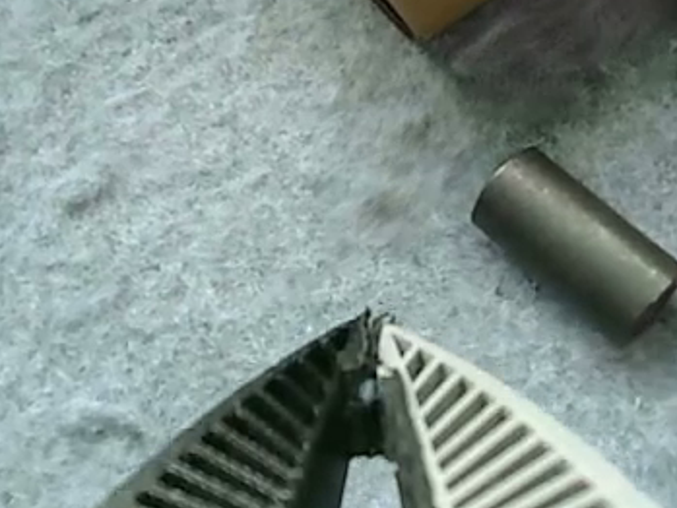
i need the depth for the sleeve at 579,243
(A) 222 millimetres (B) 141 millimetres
(B) 141 millimetres
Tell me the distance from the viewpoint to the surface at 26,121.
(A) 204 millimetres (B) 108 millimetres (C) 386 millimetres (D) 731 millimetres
(A) 204 millimetres
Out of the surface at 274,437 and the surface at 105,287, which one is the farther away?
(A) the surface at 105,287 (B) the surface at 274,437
(A) the surface at 105,287
